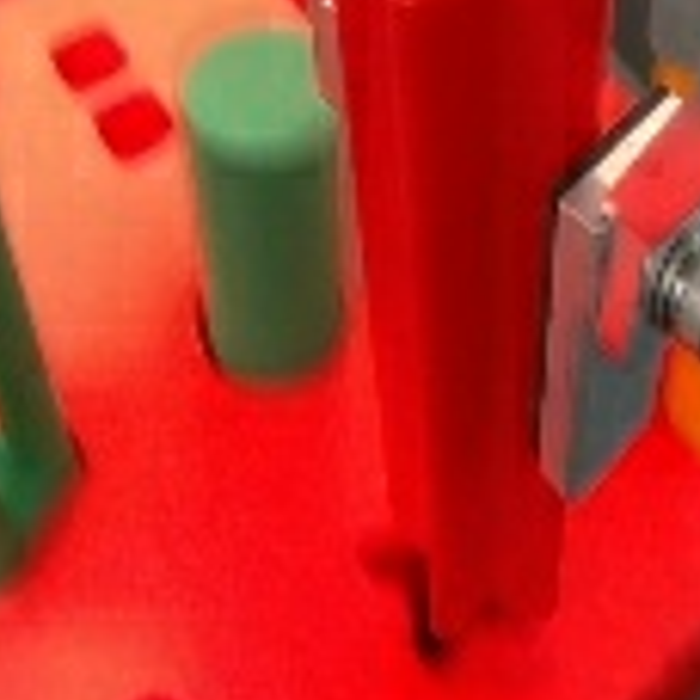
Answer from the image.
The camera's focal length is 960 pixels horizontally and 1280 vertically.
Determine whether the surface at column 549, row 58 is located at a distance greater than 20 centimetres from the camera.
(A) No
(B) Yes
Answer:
A
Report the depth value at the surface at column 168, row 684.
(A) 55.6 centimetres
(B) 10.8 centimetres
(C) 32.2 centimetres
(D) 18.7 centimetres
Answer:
D
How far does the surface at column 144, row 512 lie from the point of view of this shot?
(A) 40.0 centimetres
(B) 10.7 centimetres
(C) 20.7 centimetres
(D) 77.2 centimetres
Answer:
C
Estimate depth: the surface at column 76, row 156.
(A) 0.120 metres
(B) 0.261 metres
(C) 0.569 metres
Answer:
B
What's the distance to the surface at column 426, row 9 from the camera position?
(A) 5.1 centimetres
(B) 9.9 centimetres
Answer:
B
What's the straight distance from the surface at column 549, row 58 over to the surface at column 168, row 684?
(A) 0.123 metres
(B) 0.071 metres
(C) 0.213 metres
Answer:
A
